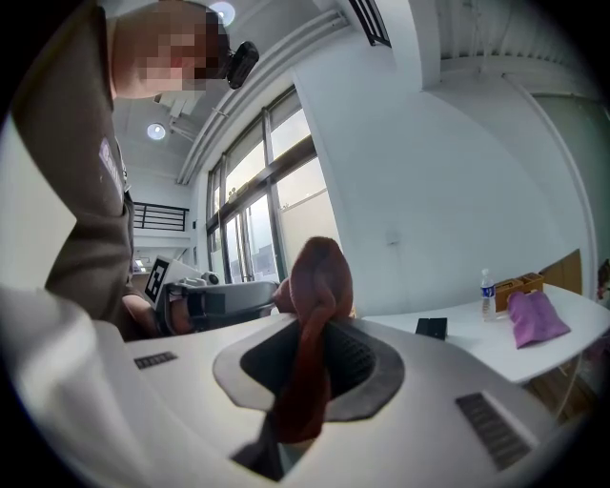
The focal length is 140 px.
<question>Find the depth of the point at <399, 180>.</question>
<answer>0.87m</answer>
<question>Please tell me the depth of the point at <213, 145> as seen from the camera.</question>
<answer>3.10m</answer>
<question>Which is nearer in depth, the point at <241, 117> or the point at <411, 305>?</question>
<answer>The point at <411, 305></answer>
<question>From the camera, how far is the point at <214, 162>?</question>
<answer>3.59m</answer>
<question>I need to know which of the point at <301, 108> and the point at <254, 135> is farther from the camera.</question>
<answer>The point at <254, 135></answer>
